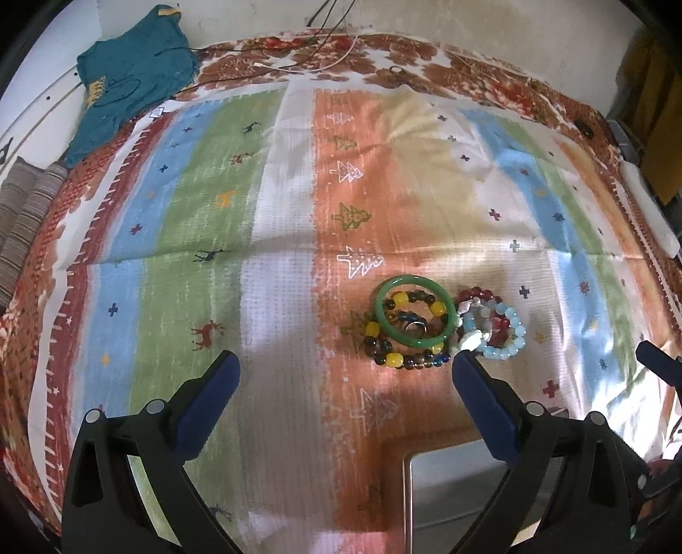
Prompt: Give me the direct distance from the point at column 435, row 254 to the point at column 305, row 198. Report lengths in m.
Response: ~0.152 metres

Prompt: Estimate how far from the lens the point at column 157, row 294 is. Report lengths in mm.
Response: ~210 millimetres

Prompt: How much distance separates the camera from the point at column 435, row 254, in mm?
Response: ~249 millimetres

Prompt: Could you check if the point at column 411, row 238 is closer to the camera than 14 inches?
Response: Yes

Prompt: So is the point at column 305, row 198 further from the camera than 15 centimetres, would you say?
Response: Yes

